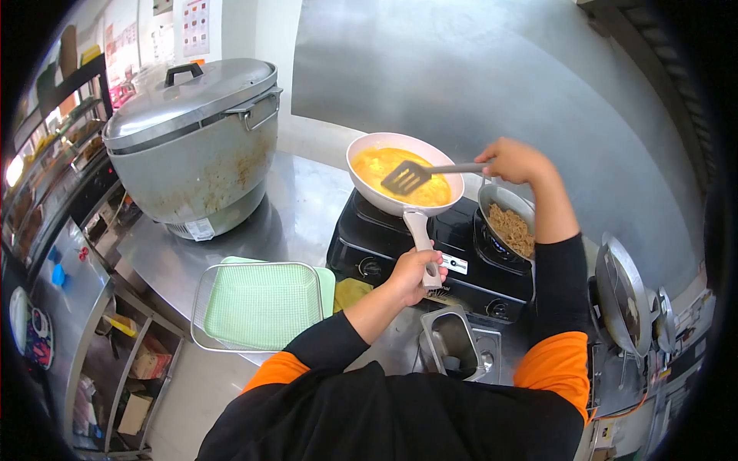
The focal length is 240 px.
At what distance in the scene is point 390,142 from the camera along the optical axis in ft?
2.166

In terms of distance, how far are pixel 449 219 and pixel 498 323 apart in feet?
1.141

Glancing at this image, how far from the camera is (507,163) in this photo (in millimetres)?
252

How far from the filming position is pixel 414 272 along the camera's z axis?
34.2 centimetres

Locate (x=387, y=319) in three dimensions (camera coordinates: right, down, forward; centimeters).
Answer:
(3.8, 12.6, 33.6)

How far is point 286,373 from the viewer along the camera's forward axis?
10.10 inches

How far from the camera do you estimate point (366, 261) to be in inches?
21.77

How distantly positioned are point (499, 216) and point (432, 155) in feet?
0.900

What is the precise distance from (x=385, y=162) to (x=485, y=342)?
57.7 cm

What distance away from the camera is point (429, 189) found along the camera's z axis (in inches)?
23.28

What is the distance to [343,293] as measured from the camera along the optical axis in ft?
1.832

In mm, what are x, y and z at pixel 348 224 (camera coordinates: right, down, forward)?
(-32, -24, 582)

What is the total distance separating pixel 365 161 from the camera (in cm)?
63.0

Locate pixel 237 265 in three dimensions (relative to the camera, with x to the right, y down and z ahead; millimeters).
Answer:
(-307, 77, 528)

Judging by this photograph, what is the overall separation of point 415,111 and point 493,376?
981mm

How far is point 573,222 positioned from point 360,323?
323mm

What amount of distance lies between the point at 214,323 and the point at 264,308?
0.131m

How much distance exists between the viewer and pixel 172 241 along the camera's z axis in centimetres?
58.5
